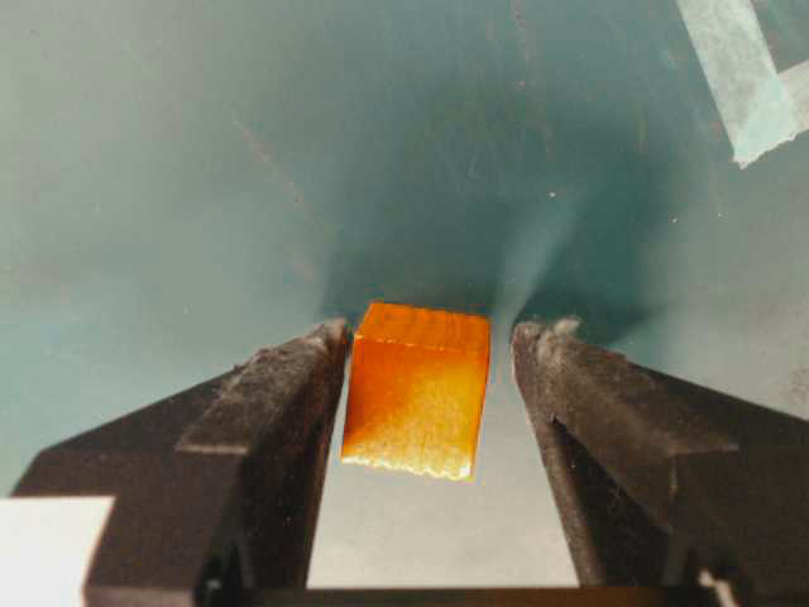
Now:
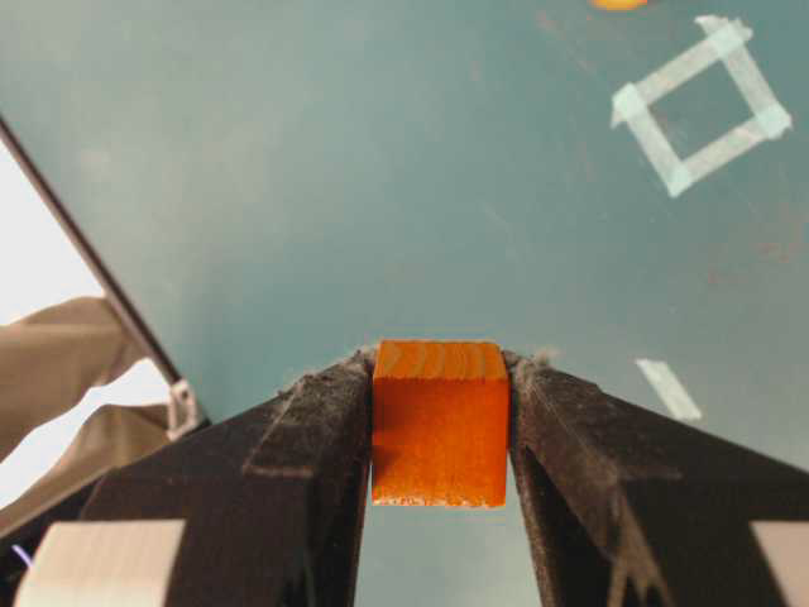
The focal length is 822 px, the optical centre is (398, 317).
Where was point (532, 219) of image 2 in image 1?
hidden
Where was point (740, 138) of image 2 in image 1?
out of view
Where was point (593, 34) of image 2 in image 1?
out of view
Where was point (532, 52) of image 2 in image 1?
out of view
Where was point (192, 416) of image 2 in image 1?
out of view
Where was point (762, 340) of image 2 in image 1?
out of view
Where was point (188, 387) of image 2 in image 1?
out of view
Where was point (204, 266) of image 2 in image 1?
out of view
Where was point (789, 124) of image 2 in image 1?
out of view
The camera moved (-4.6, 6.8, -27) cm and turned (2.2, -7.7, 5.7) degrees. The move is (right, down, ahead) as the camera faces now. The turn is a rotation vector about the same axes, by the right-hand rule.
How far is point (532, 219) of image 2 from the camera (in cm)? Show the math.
In image 1: hidden, so can't triangulate
Depth by eye ≈ 44.5 cm
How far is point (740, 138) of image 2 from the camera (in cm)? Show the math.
In image 1: out of view, so can't triangulate
Depth by eye ≈ 41.5 cm
